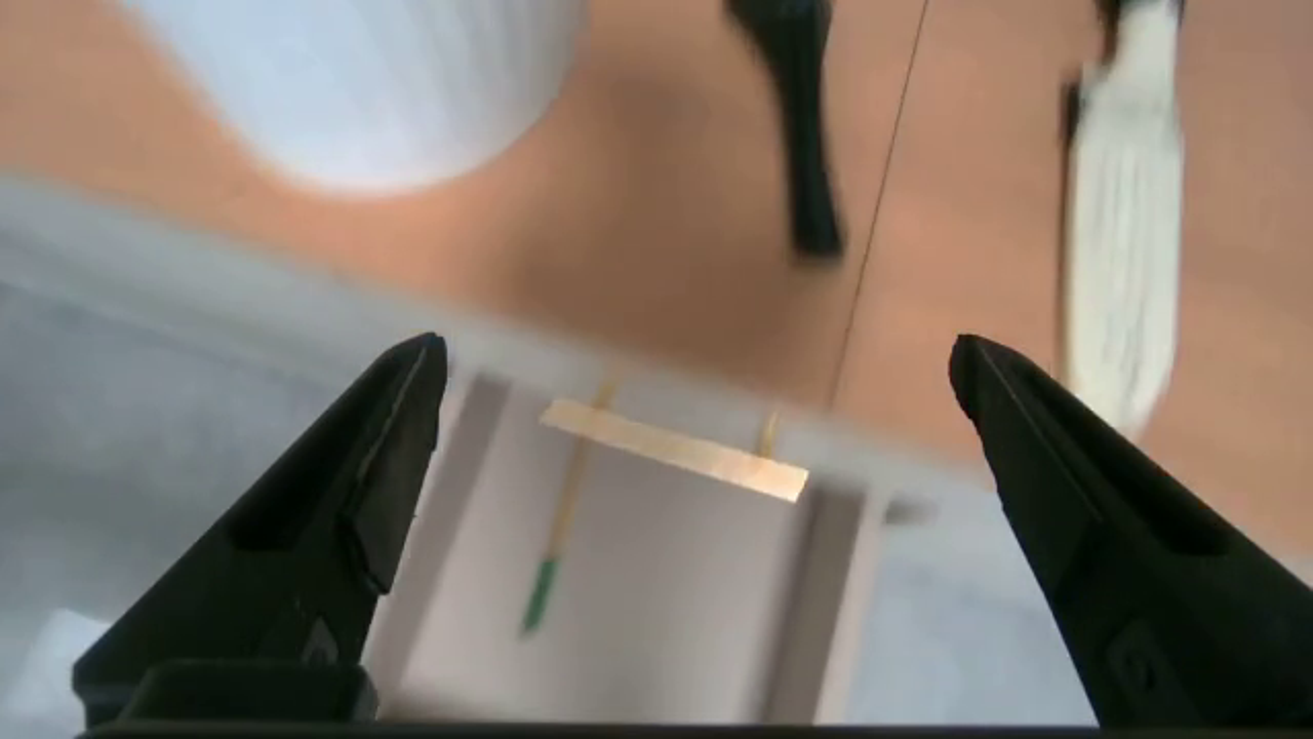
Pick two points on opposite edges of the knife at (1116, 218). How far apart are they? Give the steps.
True size ≈ 5.0 cm
Opposite edges: (1063, 217), (1180, 220)
Size in the image = √((1180 - 1063)² + (220 - 217)²) = 117 px
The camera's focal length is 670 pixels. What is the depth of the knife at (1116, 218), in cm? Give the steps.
Distance from the camera = focal length × true size / size in the image = 670 × 5.0 / 117 = 28.6 cm
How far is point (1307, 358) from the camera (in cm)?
27.4
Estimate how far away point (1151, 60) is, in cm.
30.1
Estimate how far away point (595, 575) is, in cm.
58.8
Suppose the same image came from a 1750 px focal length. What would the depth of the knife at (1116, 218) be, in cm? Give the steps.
Distance from the camera = focal length × true size / size in the image = 1750 × 5.0 / 117 = 74.8 cm
